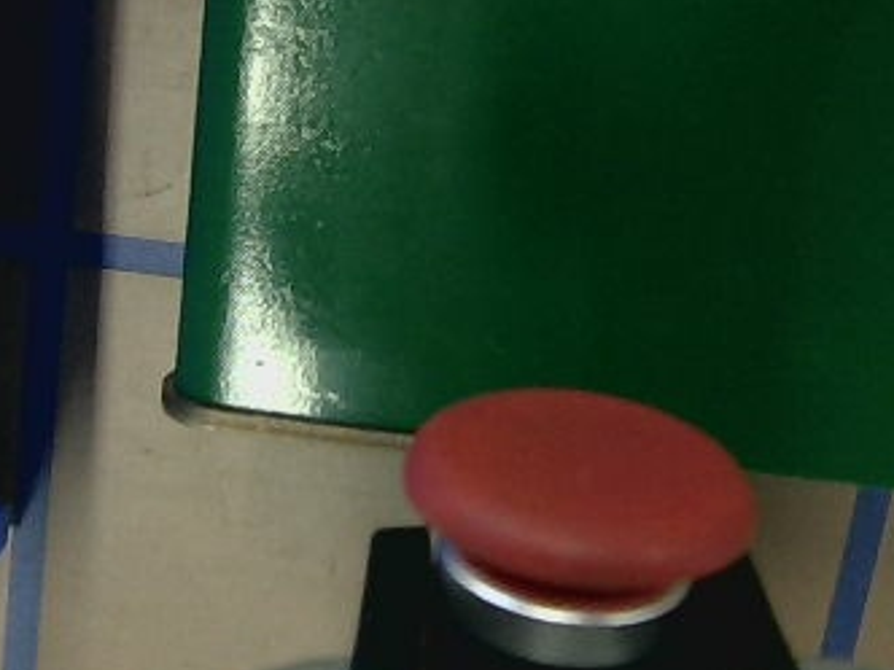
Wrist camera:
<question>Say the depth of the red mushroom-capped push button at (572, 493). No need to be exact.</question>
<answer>about 5 inches</answer>
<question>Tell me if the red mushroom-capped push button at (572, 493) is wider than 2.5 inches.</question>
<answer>no</answer>
